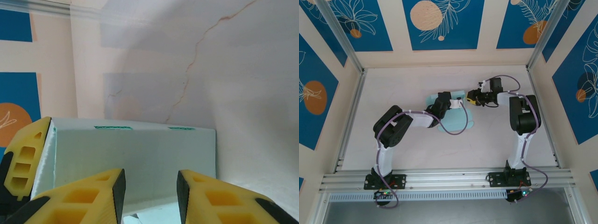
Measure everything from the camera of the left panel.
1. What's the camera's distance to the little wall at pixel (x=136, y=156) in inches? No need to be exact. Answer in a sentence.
It's roughly 4 inches from the lens.
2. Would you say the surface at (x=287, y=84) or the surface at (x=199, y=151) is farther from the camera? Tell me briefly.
Looks like the surface at (x=199, y=151).
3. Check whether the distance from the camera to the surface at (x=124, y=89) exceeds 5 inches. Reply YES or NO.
YES
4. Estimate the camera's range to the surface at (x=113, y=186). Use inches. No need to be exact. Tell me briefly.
3 inches or so.
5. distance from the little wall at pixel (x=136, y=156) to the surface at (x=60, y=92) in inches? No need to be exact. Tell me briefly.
Estimated: 28 inches.
